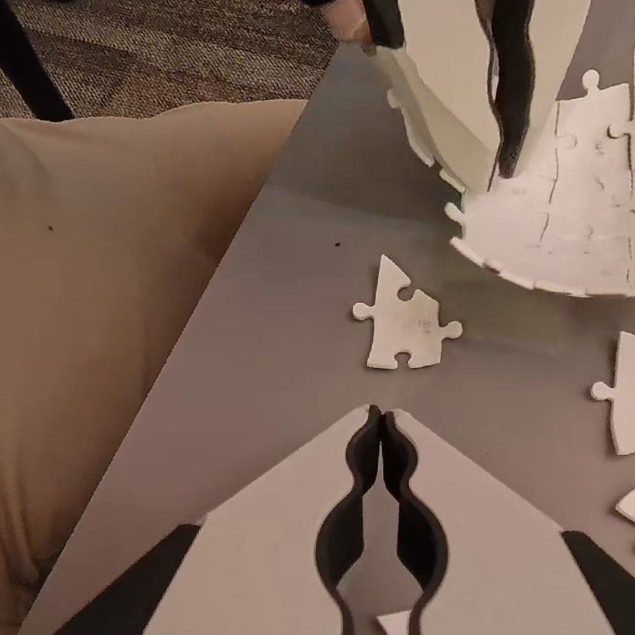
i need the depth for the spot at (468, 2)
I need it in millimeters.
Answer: 180 mm.
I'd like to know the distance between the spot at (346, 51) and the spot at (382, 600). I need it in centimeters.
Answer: 21.9 cm or so.
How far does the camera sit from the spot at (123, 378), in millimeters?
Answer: The spot at (123, 378) sits about 292 mm away.
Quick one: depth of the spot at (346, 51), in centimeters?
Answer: Its depth is about 28.6 cm.
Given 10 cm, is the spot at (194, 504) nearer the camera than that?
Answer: no
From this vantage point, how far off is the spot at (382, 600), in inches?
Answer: Estimated at 6.4 in.
